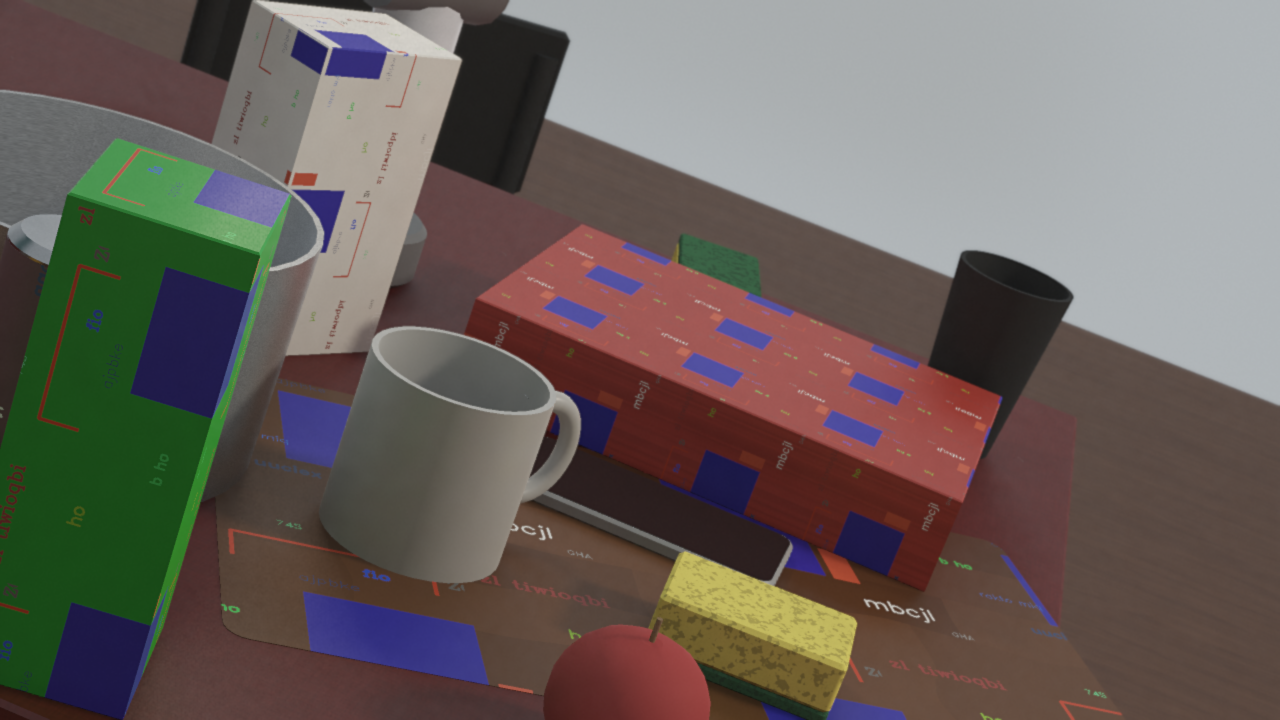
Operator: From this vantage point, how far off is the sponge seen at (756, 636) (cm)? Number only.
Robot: 98.9
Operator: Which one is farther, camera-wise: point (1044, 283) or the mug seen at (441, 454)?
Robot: point (1044, 283)
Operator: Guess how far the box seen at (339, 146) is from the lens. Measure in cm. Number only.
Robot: 113.9
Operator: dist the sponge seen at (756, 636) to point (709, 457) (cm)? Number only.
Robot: 21.1
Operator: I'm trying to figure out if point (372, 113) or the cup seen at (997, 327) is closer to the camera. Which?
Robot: point (372, 113)
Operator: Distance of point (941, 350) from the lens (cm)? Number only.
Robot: 138.7
